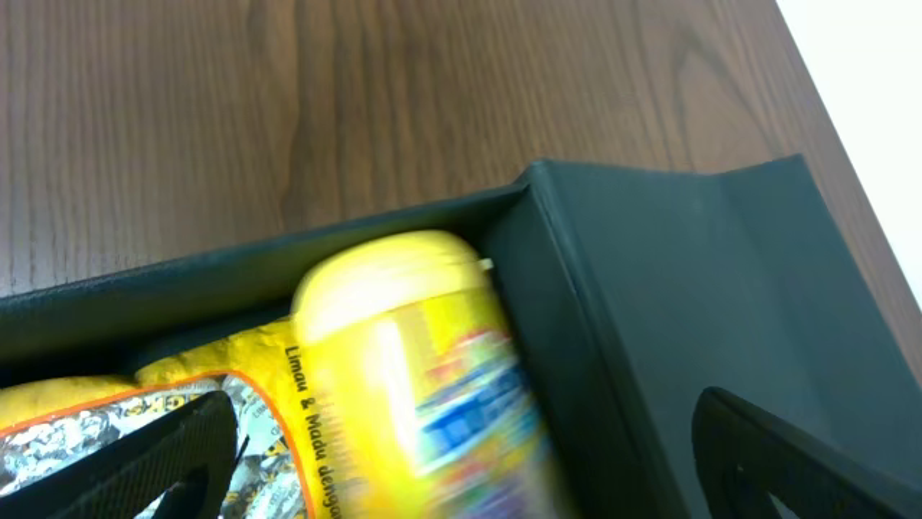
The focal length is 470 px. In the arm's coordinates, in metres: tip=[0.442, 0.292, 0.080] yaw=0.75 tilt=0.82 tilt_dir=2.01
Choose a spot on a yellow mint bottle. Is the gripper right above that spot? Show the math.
Yellow mint bottle: pixel (424, 447)
Spot straight below the gripper: (432, 427)
Error right in the image ≈ -0.001 m
Error up in the image ≈ -0.004 m
Image right, in the arm's axes = (cos(yaw), sin(yaw)) = (cos(0.75), sin(0.75)) = (0.732, 0.682)
Image up, in the arm's axes = (-sin(yaw), cos(yaw)) = (-0.682, 0.732)
Move = error right * image right + error up * image up = -0.001 * (0.732, 0.682) + (-0.004) * (-0.682, 0.732) = (0.002, -0.004) m
Target = tip + move = (0.442, 0.292) + (0.002, -0.004) = (0.444, 0.288) m
Length of the move = sqrt(0.002^2 + (-0.004)^2) = 0.004 m
Lined up (within 0.02 m)? 0.004 < 0.02, so yes
